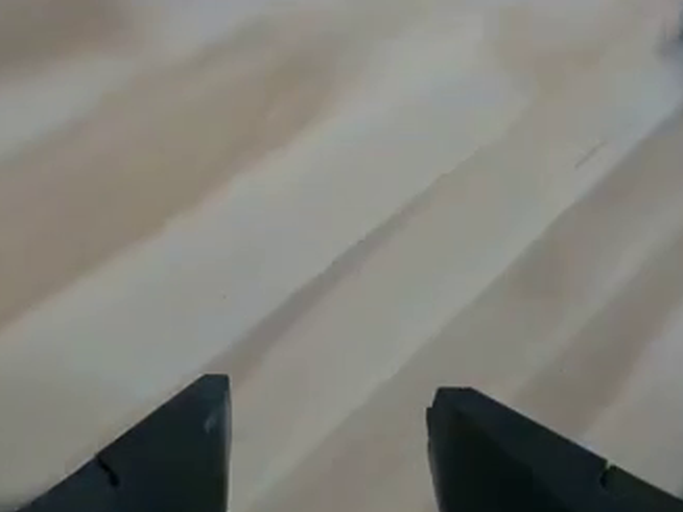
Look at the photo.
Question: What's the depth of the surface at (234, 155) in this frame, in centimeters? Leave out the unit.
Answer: 26.6

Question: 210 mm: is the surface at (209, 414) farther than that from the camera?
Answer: No.

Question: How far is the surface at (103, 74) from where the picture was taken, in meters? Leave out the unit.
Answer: 0.236

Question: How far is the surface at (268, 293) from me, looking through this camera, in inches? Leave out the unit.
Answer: 10.6

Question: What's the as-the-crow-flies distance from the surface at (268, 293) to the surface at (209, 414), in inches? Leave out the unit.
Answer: 7.2

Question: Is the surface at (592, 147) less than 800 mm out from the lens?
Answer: Yes.

